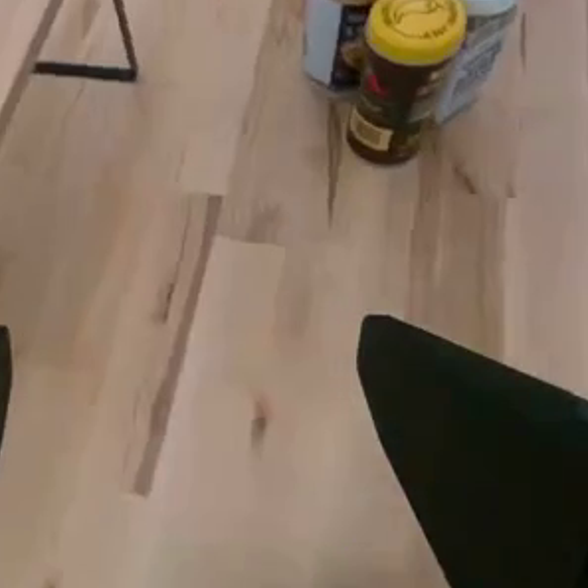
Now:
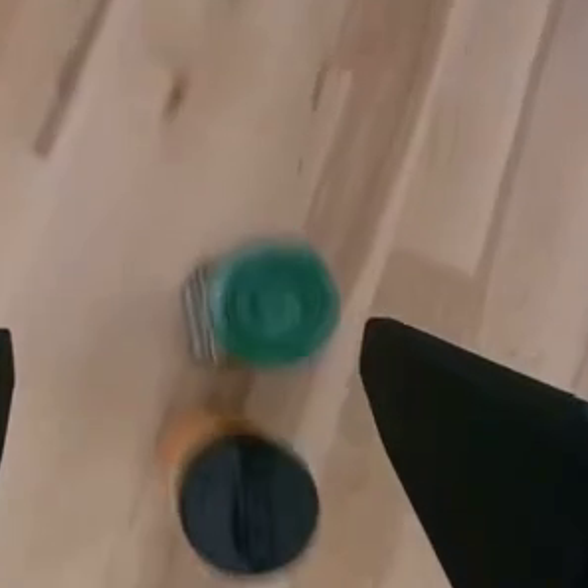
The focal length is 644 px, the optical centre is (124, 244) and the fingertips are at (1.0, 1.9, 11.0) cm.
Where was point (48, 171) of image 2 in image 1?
[149, 508]
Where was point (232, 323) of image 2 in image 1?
out of view
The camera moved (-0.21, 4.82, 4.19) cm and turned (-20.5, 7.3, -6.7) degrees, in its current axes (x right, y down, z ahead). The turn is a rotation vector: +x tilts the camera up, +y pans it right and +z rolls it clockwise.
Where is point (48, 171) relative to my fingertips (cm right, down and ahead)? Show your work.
Same point in image 1: (149, 508)
Lens distortion: small
Without the rotation = (149, 508) rotated by (20.5, -7.3, 6.7) degrees = (51, 261)
Parallax in y = 261 - 171 = 90 px
Pixels from centre = 261 - 244 = 17 px
Depth = (focal length × move down - pixels from centre × move ahead) / parallax = (644 × 4.82 - 17 × 4.19) / 90 = (3104.08 - 71.23) / 90 = 3032.85 / 90 = 33.7 cm
Right of the camera = (x - centre x) × depth / focal length = (48 - 124) × 33.7 / 644 = -4.0 cm
Down from the camera = (y - centre y) × depth / focal length = (171 - 244) × 33.7 / 644 = -3.8 cm
From the fingertips = (right, down, depth) - fingertips = (-4.0, -3.8, 33.7) - (1.0, 1.9, 11.0) = (-5.0, -5.7, 22.7) cm
Between the fingers? no
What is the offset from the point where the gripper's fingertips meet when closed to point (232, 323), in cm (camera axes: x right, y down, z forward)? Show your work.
Same point in image 1: out of view, so can't triangulate
Depth ≈ 21.2 cm
Right of the camera = (x - centre x) × depth / focal length = (232 - 124) × 21.2 / 644 = 3.6 cm
Down from the camera = (y - centre y) × depth / focal length = (323 - 244) × 21.2 / 644 = 2.6 cm
From the fingertips = (right, down, depth) - fingertips = (3.6, 2.6, 21.2) - (1.0, 1.9, 11.0) = (2.6, 0.7, 10.2) cm
Between the fingers? no
